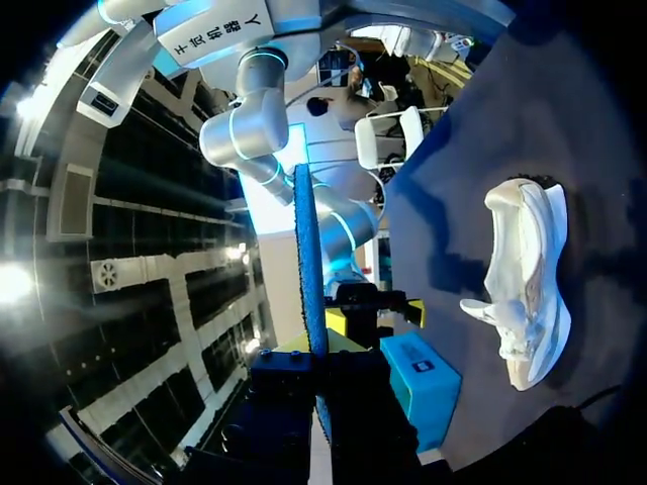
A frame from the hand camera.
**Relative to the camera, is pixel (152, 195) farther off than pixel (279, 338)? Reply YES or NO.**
YES.

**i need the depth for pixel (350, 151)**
Approximately 2.04 m.

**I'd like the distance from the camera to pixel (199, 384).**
Approximately 3.66 m.

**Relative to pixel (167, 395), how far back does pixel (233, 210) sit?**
Approximately 3.49 m.

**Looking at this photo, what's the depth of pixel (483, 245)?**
Approximately 0.33 m.

